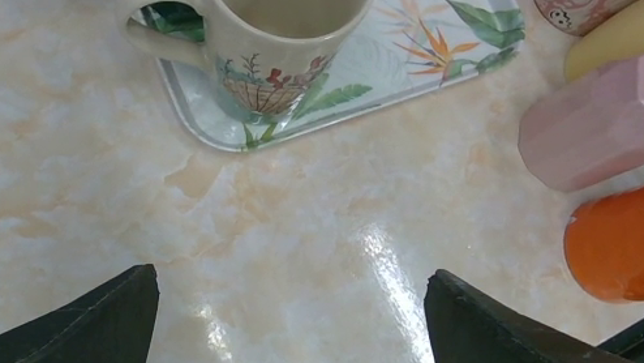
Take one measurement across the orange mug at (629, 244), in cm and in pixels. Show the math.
Real span ≈ 8.2 cm
Edges: (629, 191), (629, 299)
Span in pixels = 299 - 191 = 108 px
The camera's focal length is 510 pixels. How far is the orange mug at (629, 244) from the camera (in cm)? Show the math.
Depth = focal length * real span / span in pixels = 510 * 8.2 / 108 = 38.7 cm
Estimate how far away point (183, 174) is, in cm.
37.0
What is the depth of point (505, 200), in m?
0.414
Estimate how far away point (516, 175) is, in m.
0.421
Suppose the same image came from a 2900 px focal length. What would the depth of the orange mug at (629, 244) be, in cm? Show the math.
Depth = focal length * real span / span in pixels = 2900 * 8.2 / 108 = 220.2 cm
